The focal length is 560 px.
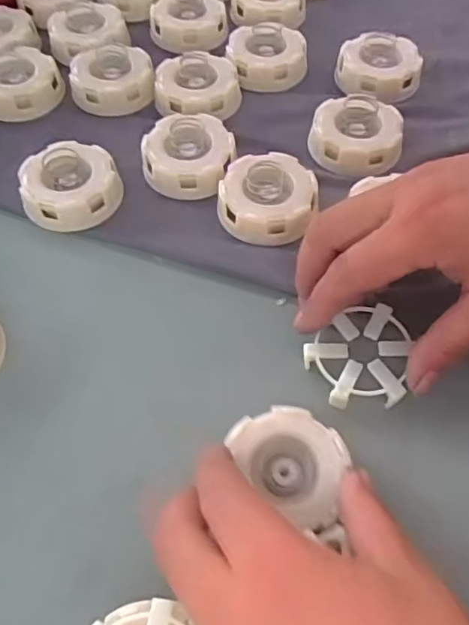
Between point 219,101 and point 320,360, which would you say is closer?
point 320,360

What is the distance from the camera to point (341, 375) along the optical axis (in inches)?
11.16

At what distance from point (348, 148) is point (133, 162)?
0.144m

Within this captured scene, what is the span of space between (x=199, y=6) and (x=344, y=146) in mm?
185

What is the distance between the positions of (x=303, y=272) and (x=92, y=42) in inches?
10.44

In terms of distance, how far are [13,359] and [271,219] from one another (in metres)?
0.168

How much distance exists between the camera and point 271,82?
1.368 feet

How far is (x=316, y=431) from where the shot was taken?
0.868ft

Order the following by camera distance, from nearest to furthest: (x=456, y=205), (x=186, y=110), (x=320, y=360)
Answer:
(x=456, y=205) → (x=320, y=360) → (x=186, y=110)

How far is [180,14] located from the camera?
1.452 ft

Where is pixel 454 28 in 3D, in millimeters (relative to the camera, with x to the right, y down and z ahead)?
(181, -234, 458)

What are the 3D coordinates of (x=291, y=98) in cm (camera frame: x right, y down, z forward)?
(4.3, -16.0, 41.7)

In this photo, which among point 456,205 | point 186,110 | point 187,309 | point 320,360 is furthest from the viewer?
point 186,110

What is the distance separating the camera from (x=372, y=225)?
266 millimetres

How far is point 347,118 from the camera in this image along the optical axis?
0.375m

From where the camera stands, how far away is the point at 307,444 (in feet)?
0.858

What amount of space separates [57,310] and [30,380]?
0.046 meters

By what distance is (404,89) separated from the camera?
0.408 meters

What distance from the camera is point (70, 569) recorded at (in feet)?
0.833

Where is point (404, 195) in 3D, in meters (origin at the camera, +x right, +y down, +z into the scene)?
(0.076, -0.053, 0.251)

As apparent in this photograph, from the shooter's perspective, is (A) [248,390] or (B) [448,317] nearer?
(B) [448,317]

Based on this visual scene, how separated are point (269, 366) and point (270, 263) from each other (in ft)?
0.210

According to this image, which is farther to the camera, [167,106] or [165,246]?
[167,106]
